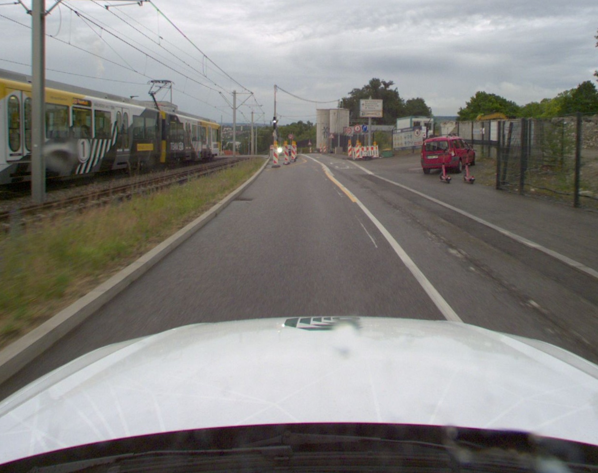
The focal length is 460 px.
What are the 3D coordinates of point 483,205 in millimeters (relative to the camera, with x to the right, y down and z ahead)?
(4277, -708, 10630)

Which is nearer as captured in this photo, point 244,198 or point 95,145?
point 244,198

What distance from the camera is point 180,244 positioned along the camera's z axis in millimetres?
7340

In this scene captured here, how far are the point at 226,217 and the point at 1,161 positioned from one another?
7.78m

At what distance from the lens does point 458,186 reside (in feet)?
50.5

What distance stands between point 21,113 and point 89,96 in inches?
189

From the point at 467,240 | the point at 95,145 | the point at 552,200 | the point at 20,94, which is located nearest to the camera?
the point at 467,240

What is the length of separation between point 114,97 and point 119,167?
3.17 meters

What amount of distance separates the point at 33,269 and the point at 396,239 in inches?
196

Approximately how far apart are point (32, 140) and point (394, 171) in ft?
53.3

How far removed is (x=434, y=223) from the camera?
29.4ft

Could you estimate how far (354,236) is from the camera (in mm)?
7856

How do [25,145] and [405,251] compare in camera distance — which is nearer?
[405,251]

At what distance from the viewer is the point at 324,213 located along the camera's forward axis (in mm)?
10323

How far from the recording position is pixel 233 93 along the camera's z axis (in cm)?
4893

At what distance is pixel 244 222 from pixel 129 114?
1512cm

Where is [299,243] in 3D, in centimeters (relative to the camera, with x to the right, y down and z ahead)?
(2, 8, 739)

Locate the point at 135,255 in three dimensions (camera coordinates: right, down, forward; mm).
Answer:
(-2155, 215, 6406)

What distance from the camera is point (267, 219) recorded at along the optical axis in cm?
966

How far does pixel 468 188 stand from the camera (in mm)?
14675

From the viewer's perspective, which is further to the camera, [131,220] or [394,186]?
[394,186]

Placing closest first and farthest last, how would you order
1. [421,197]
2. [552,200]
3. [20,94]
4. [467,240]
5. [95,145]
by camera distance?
[467,240] → [552,200] → [421,197] → [20,94] → [95,145]

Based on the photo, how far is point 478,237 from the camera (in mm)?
7583
